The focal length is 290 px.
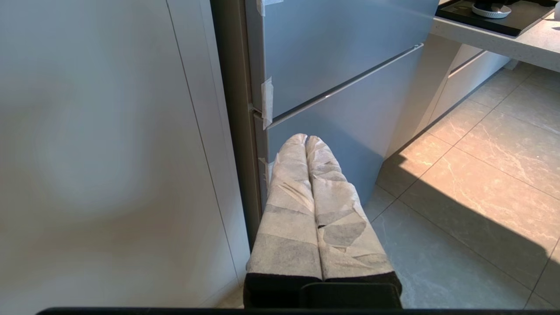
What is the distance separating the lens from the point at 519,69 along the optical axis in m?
2.490

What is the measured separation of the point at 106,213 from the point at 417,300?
1.145 metres

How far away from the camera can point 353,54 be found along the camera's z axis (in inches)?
25.41

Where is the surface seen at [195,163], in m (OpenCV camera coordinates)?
(-0.181, 0.008, 0.617)

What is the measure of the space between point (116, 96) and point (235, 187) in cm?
39.8

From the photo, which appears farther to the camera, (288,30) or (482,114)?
(482,114)

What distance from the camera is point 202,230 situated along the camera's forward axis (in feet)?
2.510

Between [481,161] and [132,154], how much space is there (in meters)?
1.863

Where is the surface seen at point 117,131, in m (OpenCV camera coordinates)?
(-0.260, -0.046, 0.457)

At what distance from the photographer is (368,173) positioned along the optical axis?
1183 mm

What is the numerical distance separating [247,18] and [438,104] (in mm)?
1529

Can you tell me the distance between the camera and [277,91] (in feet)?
1.771

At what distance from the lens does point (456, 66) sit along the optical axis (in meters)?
1.484

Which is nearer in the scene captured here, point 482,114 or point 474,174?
point 474,174

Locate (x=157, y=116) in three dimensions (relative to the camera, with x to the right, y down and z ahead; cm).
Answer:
(-21.0, -7.5, 49.2)

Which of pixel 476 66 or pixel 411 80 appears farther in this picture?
pixel 476 66

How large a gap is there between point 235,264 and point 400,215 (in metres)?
0.857

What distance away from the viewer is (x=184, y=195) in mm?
646

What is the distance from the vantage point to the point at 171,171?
582 millimetres

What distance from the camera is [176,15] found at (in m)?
0.423

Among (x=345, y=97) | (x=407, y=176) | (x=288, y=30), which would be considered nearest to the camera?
(x=288, y=30)

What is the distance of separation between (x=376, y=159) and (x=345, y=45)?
0.652 metres

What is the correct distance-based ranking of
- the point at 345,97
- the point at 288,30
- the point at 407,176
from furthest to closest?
the point at 407,176, the point at 345,97, the point at 288,30
